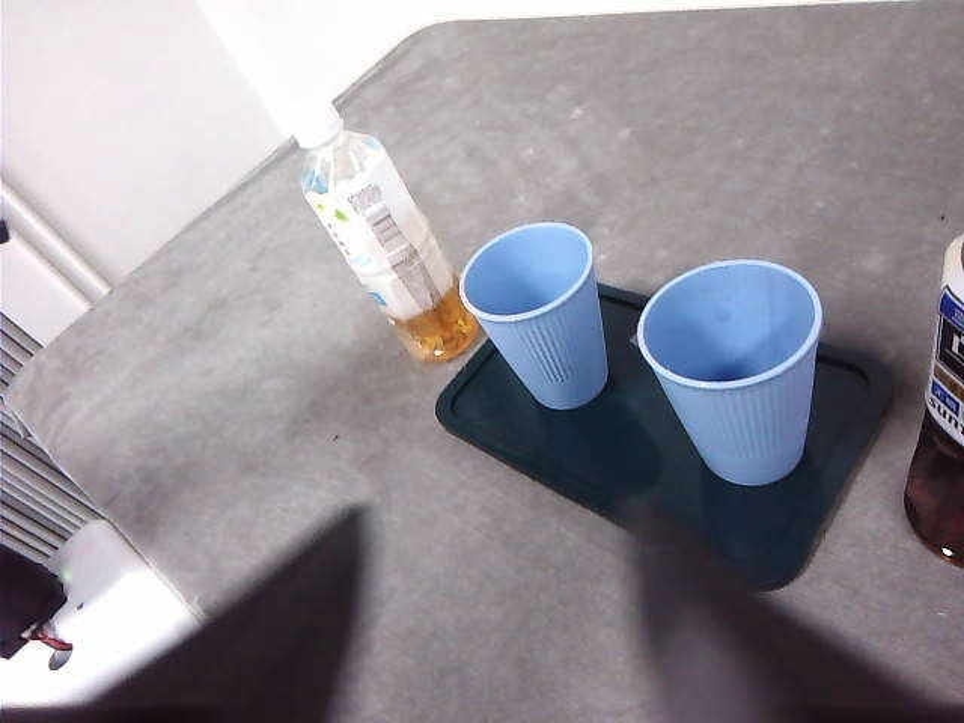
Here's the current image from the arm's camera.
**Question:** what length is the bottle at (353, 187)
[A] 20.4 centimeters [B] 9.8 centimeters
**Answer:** A

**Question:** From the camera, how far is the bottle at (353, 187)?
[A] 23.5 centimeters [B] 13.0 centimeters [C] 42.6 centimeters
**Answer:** C

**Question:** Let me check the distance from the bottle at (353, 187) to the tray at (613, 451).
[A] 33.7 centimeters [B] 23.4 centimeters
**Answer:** B

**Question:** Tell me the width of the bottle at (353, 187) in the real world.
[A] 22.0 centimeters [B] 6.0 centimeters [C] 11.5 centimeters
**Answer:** B

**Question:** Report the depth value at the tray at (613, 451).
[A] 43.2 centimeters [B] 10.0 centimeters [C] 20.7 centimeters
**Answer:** A

